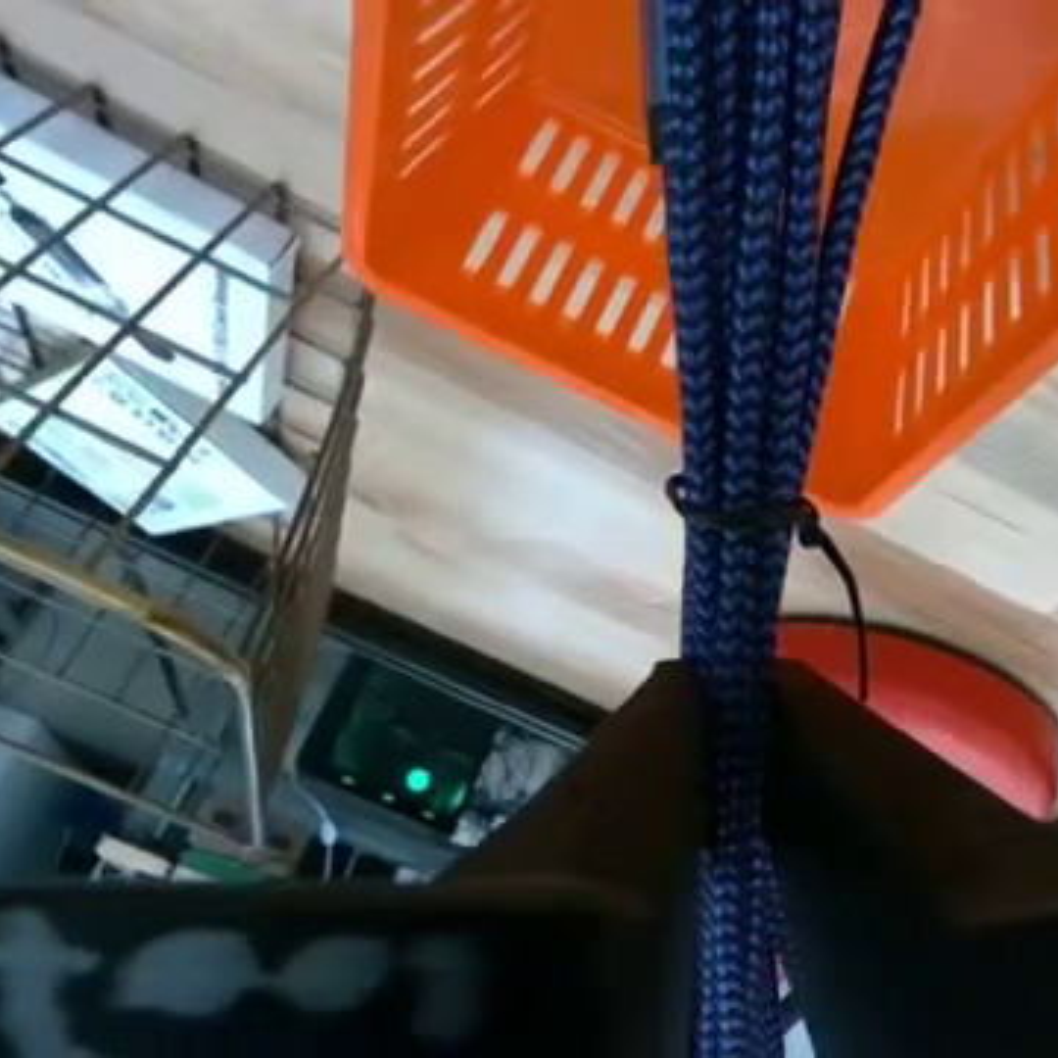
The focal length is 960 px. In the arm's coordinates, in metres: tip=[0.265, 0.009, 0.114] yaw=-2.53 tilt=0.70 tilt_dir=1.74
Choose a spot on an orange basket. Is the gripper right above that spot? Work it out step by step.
Orange basket: pixel (1000, 268)
Where the gripper would land: (940, 103)
Error right in the picture ≈ 0.018 m
Error up in the picture ≈ -0.010 m
Picture right, in the arm's axes = (cos(yaw), sin(yaw)) = (cos(-2.53), sin(-2.53)) = (-0.819, -0.574)
Picture up, in the arm's axes = (-sin(yaw), cos(yaw)) = (0.574, -0.819)
Move = error right × picture right + error up × picture up = 0.018 × (-0.819, -0.574) + (-0.010) × (0.574, -0.819) = (-0.020, -0.002) m
Target = tip + move = (0.265, 0.009) + (-0.020, -0.002) = (0.245, 0.007) m
Length of the move = √((-0.020)² + (-0.002)²) = 0.02010 m
Lined up (within 0.02 m)? 0.02010 ≥ 0.02, so no
